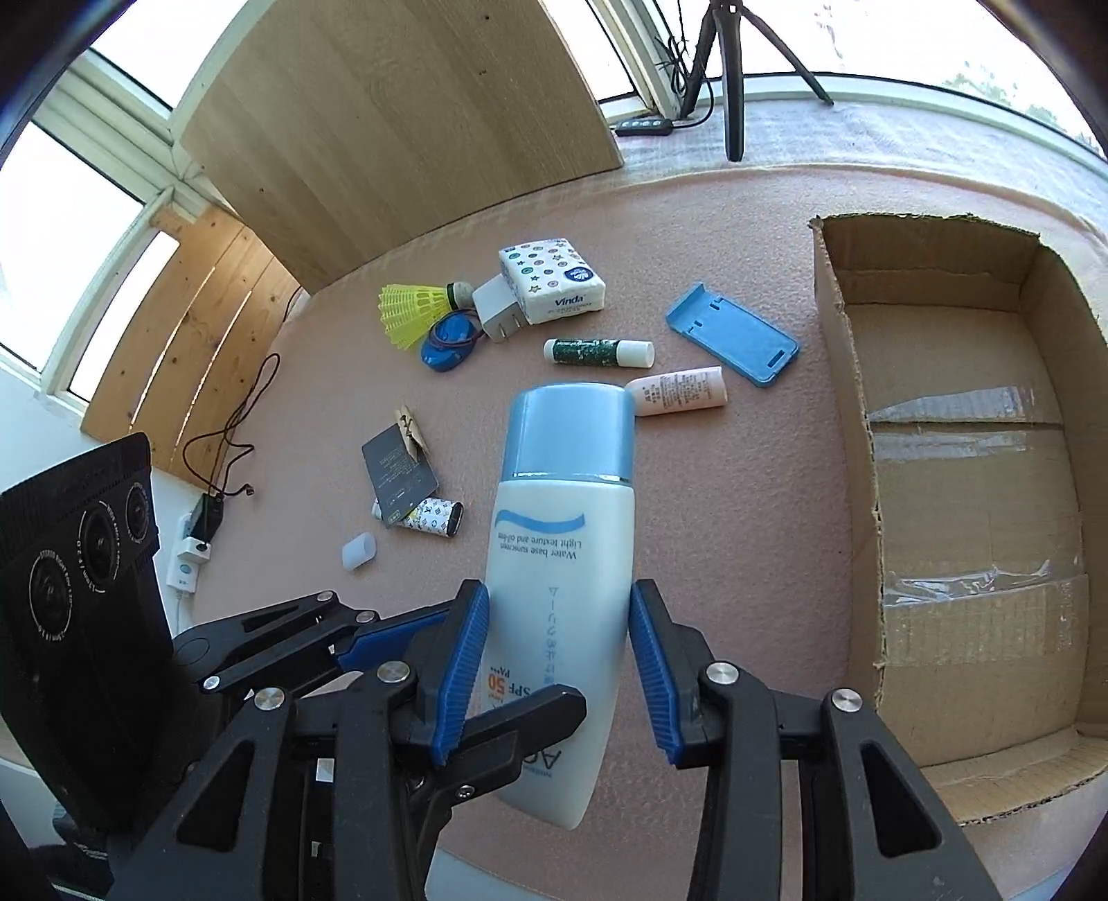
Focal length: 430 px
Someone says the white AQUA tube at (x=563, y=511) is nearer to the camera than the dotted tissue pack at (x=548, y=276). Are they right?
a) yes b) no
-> a)
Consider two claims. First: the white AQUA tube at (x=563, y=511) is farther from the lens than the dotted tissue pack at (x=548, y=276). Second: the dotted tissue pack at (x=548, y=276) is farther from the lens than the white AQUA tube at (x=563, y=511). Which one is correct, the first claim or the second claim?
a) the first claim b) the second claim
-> b)
